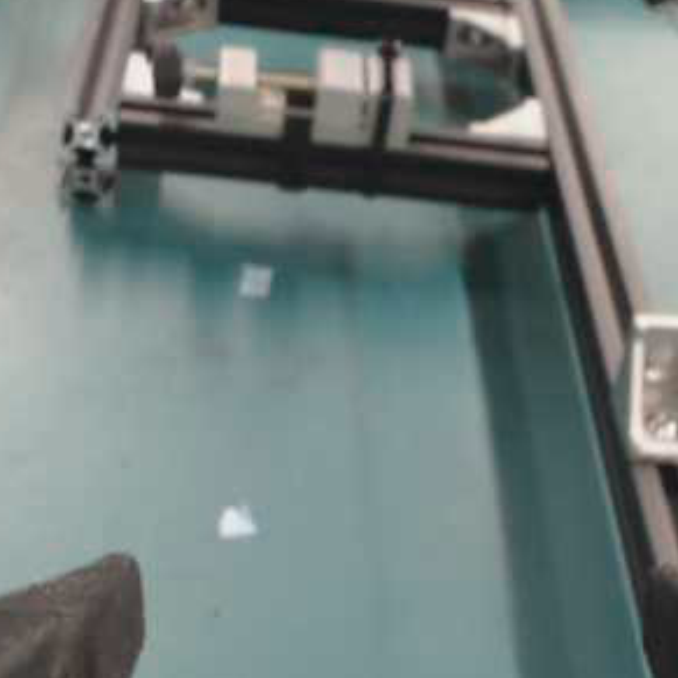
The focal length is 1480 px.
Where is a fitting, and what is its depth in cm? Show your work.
Pixel: (667, 387)
Edges: (663, 464), (667, 315)
Size in pixels = sqrt((667 - 663)^2 + (464 - 315)^2) = 149 px
True size: about 3.9 cm
Depth = focal length * true size / size in pixels = 1480 * 3.9 / 149 = 38.7 cm
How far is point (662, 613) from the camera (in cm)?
15.8
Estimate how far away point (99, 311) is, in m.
0.475
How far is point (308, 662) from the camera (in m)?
0.369
